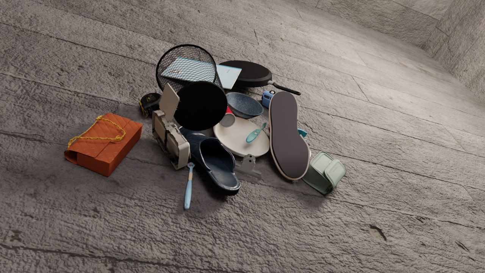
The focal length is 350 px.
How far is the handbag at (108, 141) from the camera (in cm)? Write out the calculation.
Edge pixels: (123, 116), (81, 166)
Real size across the line of sight ~ 15.6 cm
Apparent size = sqrt((123 - 81)**2 + (166 - 116)**2) = 65 px
Distance from the camera = focal length * real size / apparent size = 350 * 15.6 / 65 = 84.0 cm
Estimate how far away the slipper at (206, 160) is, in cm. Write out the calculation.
Edge pixels: (180, 126), (237, 193)
Real size across the line of sight ~ 22.9 cm
Apparent size = sqrt((237 - 180)**2 + (193 - 126)**2) = 88 px
Distance from the camera = focal length * real size / apparent size = 350 * 22.9 / 88 = 91.1 cm
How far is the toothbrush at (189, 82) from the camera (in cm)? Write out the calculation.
Edge pixels: (178, 82), (221, 84)
Real size across the line of sight ~ 15.1 cm
Apparent size = sqrt((221 - 178)**2 + (84 - 82)**2) = 43 px
Distance from the camera = focal length * real size / apparent size = 350 * 15.1 / 43 = 122.9 cm
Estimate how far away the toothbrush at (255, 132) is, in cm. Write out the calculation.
Edge pixels: (246, 142), (266, 123)
Real size across the line of sight ~ 8.5 cm
Apparent size = sqrt((266 - 246)**2 + (142 - 123)**2) = 28 px
Distance from the camera = focal length * real size / apparent size = 350 * 8.5 / 28 = 106.2 cm
